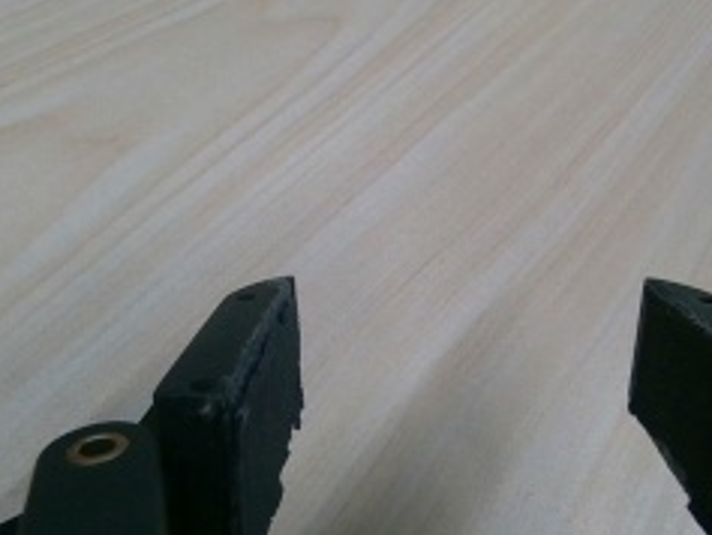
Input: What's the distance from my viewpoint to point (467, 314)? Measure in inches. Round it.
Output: Depth: 6 in.
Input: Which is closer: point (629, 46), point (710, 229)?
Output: The nearer one is point (710, 229).
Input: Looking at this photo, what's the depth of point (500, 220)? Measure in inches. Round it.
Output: 7 in.
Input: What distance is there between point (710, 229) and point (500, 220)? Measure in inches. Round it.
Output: That's roughly 3 in.
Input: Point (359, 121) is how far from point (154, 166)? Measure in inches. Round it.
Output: They're about 2 in apart.
